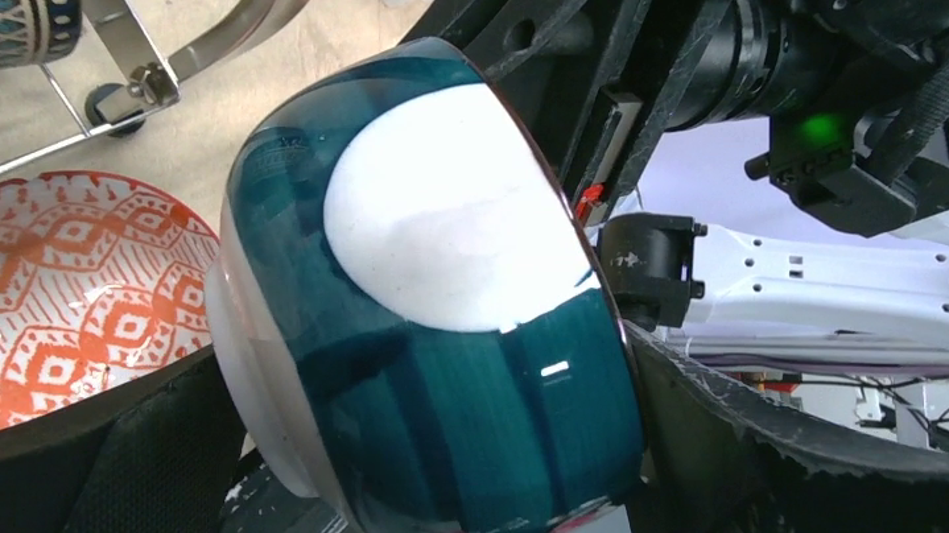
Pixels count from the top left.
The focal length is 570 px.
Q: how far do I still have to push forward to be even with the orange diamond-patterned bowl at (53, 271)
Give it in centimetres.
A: 6.0 cm
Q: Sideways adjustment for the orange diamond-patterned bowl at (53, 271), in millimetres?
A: left by 158 mm
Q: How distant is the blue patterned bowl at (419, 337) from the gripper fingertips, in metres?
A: 0.066 m
